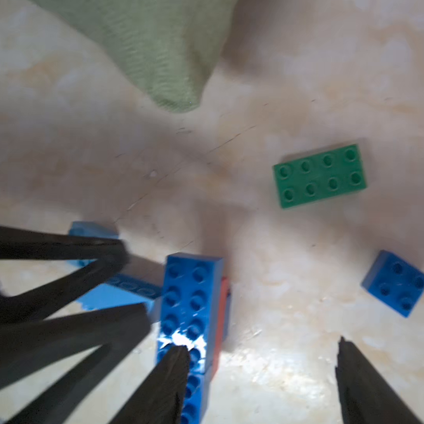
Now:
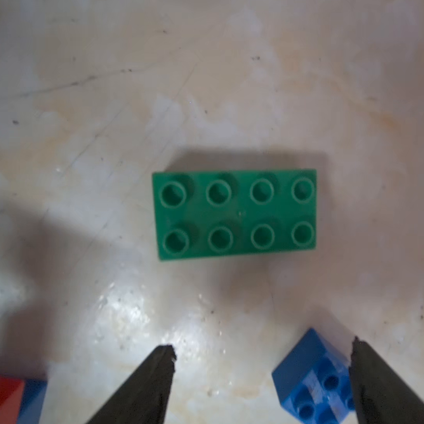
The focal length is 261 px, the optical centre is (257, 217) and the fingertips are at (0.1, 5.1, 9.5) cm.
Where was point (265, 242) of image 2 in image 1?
[335, 187]
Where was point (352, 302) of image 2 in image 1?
[409, 228]
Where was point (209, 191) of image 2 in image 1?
[301, 166]
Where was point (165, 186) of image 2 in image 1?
[280, 168]
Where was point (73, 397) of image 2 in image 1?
[244, 303]
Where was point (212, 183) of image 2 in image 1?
[302, 162]
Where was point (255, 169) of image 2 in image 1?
[322, 152]
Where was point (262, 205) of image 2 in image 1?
[329, 168]
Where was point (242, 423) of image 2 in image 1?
[347, 322]
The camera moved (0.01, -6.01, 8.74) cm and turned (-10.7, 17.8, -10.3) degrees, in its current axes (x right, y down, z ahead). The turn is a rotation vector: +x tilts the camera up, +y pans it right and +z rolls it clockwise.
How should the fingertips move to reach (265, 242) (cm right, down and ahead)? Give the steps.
Match in image 1: (335, 187)
Lens distortion: small
Corrected for the turn = (335, 187) rotated by (10.7, -17.8, 10.3) degrees = (262, 146)
Shift in y = 146 - 242 = -96 px
Pixels from centre = 146 - 217 = -71 px
Depth = (focal length * move down - pixels from centre * move ahead) / shift = (261 * (-6.01) - (-71) * 8.74) / (-96) = (-1568.61 - (-620.54)) / (-96) = -948.07 / (-96) = 9.9 cm
Right of the camera = (x - centre x) * depth / focal length = (265 - 257) * 9.9 / 261 = 0.3 cm
Down from the camera = (y - centre y) * depth / focal length = (242 - 217) * 9.9 / 261 = 0.9 cm
From the fingertips = (right, down, depth) - fingertips = (0.3, 0.9, 9.9) - (0.1, 5.1, 9.5) = (0.2, -4.2, 0.4) cm
Is that point where the fingertips would close? no
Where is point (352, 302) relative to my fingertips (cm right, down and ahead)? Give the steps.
Match in image 1: (409, 228)
Lens distortion: small
Corrected for the turn = (409, 228) rotated by (10.7, -17.8, 10.3) degrees = (315, 198)
Shift in y = 198 - 302 = -104 px
Pixels from centre = 198 - 217 = -19 px
Depth = (focal length * move down - pixels from centre * move ahead) / shift = (261 * (-6.01) - (-19) * 8.74) / (-104) = (-1568.61 - (-166.06)) / (-104) = -1402.55 / (-104) = 13.5 cm
Right of the camera ≈ 4.9 cm
Down from the camera ≈ 4.1 cm
From the fingertips = (right, down, depth) - fingertips = (4.9, 4.1, 13.5) - (0.1, 5.1, 9.5) = (4.8, -1.0, 4.0) cm
Is that point where the fingertips would close? no
